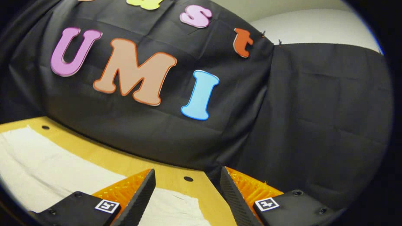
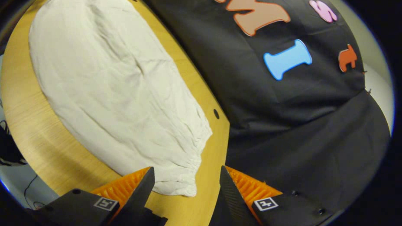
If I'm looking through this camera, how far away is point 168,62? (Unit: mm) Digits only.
451
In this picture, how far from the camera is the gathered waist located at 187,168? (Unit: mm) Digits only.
276
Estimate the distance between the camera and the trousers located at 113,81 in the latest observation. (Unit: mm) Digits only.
204
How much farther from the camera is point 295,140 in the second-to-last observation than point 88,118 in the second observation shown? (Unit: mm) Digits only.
561
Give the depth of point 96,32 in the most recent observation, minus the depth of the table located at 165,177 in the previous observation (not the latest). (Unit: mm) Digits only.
-404
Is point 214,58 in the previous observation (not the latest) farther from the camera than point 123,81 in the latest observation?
Yes
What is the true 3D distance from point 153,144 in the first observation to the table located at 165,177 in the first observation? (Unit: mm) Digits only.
204
